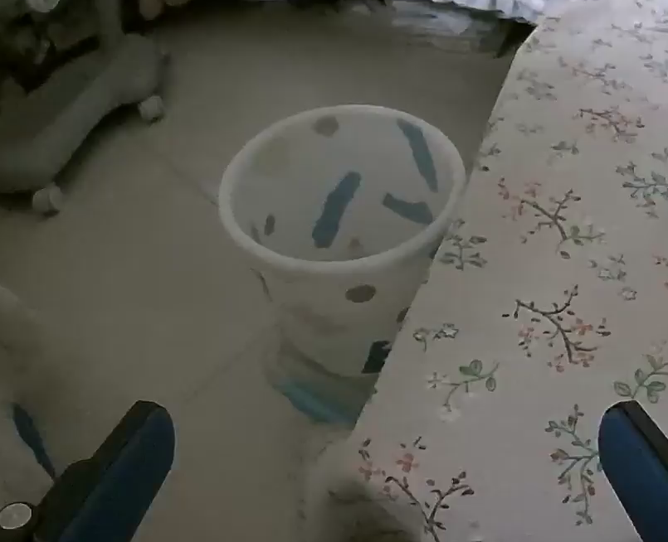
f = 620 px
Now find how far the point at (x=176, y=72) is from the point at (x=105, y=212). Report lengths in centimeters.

Roughly 51.0cm in a straight line.

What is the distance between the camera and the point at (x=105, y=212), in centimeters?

Close to 89.3cm.

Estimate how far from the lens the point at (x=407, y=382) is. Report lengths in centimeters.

Roughly 25.4cm from the viewpoint.

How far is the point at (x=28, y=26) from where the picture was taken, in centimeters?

125.4cm or so.

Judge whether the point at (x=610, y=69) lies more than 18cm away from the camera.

yes

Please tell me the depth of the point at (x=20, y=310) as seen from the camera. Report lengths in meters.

It's roughly 0.539m from the lens.

